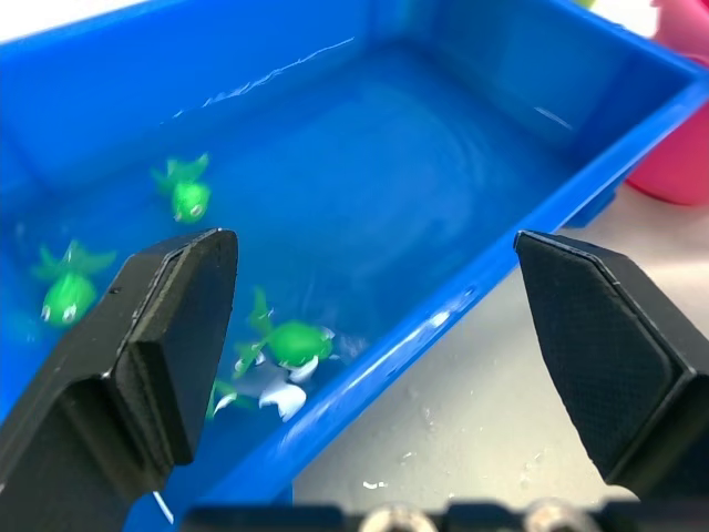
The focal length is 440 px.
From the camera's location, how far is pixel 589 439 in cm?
7.2

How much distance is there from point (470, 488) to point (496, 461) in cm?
1.6

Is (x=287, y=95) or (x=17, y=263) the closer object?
(x=17, y=263)

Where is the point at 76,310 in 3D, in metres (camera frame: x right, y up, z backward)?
(-0.110, -0.018, -0.171)

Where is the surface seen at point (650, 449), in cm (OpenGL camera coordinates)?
(4.3, -2.7, -6.2)

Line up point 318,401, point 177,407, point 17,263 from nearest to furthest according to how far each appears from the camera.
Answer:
point 177,407, point 318,401, point 17,263

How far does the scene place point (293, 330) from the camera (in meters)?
0.173

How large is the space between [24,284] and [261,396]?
0.370 ft

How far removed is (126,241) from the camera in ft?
0.652

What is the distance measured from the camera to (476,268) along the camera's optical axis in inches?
5.18

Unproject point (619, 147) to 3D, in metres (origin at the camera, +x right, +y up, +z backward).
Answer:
(0.104, 0.045, -0.169)

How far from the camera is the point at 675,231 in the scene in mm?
247

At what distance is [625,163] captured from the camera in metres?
0.165

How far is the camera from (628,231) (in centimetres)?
24.3

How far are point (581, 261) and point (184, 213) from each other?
0.571ft

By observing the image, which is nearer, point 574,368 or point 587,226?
point 574,368

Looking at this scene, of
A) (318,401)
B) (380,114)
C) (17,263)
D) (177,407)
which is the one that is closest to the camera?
(177,407)

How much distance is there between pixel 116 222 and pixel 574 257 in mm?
197

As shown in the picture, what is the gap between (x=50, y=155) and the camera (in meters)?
0.198

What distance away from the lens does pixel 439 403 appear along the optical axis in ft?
0.615

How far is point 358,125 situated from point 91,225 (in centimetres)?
14.9

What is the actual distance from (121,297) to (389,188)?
0.182 meters

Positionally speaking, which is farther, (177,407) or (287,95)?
(287,95)
